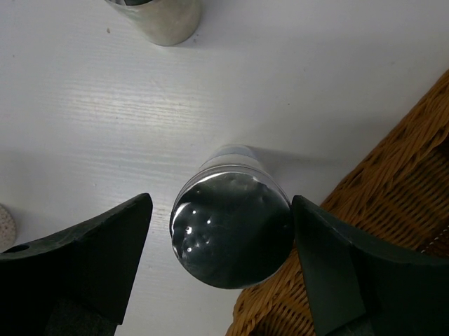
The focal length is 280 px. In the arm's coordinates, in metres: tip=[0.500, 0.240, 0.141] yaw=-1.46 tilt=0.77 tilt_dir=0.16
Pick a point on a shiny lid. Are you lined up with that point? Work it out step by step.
Shiny lid: pixel (231, 229)
Going straight down, the gripper lands at: (220, 200)
Error right in the image ≈ 0.008 m
Error up in the image ≈ -0.007 m
Image right, in the arm's axes = (cos(yaw), sin(yaw)) = (cos(-1.46), sin(-1.46)) = (0.111, -0.994)
Image up, in the arm's axes = (-sin(yaw), cos(yaw)) = (0.994, 0.111)
Move = error right · image right + error up · image up = 0.008 · (0.111, -0.994) + (-0.007) · (0.994, 0.111) = (-0.006, -0.009) m
Goal = tip + move = (0.500, 0.240) + (-0.006, -0.009) = (0.494, 0.231) m
Distance to move = √((-0.006)² + (-0.009)²) = 0.011 m
Lined up (within 0.02 m)? 0.011 < 0.02, so yes
